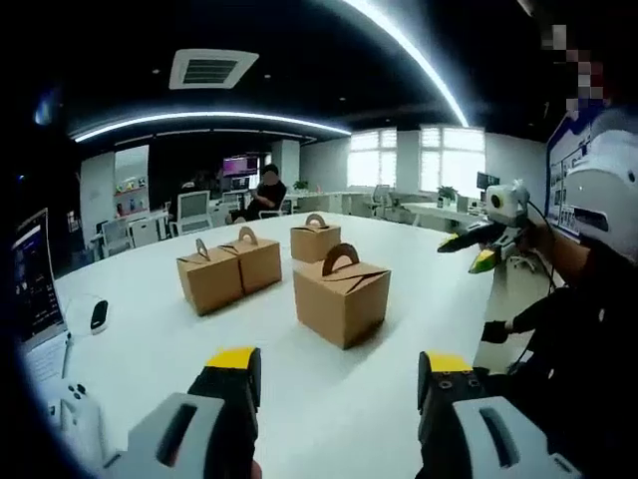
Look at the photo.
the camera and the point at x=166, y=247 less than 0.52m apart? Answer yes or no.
no
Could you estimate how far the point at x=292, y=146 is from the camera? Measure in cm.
583.4cm or so.
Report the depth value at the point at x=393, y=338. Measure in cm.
Approximately 26.6cm.
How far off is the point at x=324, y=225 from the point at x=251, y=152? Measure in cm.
It comes to 590.7cm.
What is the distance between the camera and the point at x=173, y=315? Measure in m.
Maybe 0.280m.
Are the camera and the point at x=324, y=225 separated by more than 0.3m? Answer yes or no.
yes
